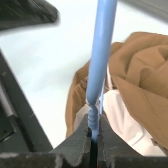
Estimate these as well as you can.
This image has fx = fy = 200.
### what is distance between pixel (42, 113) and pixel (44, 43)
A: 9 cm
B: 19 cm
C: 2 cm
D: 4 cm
B

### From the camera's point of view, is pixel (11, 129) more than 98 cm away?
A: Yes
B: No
B

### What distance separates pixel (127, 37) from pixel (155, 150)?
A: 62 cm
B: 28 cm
B

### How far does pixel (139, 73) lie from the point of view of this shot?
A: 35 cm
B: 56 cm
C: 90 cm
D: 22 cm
A

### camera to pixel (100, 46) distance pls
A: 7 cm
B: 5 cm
A

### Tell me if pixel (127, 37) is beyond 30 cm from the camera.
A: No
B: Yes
B

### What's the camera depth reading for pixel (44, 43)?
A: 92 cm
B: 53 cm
B

